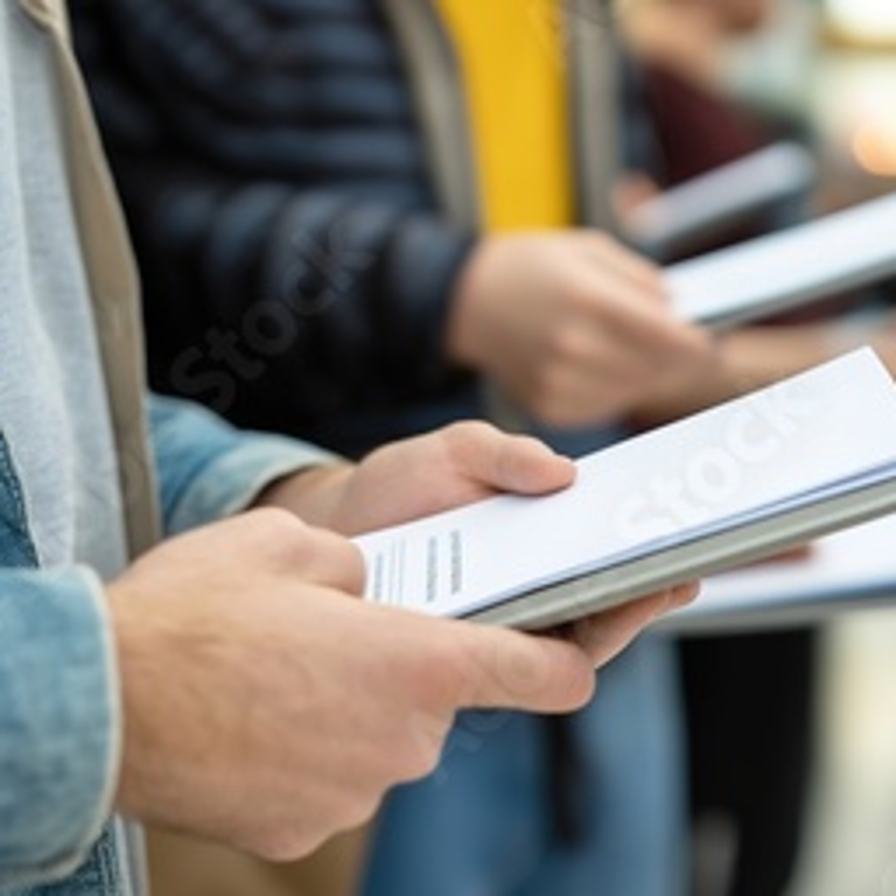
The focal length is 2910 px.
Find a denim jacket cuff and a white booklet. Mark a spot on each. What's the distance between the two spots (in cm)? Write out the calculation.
Denim jacket cuff: at (22, 722), depth: about 102.3 cm
White booklet: at (673, 505), depth: about 112.6 cm
Offset in the image plane: about 24.1 cm
Depth offset = 112.6 - 102.3 = 10.3 cm
Total distance = sqrt(offset in the image plane^2 + depth offset^2) = sqrt(24.1^2 + 10.3^2) = 26.2 cm
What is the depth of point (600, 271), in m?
1.665
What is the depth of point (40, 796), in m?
1.028
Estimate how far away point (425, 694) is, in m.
1.084
